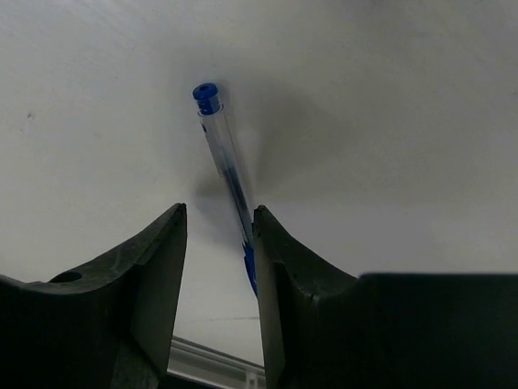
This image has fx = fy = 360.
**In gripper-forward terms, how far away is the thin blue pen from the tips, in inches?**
Approximately 0.5 inches

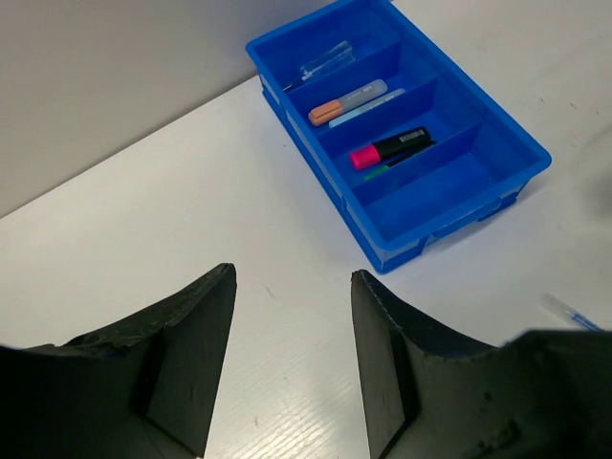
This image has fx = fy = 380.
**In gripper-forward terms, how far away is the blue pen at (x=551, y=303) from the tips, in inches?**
Approximately 4.3 inches

